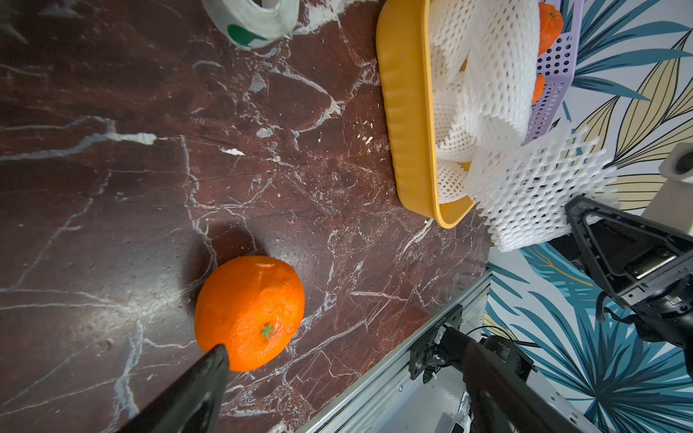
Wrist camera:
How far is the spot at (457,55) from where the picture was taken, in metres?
Approximately 0.222 m
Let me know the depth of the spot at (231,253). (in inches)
Approximately 7.5 in
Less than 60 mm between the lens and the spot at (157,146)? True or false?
False
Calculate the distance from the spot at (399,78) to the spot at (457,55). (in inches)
Approximately 2.2 in
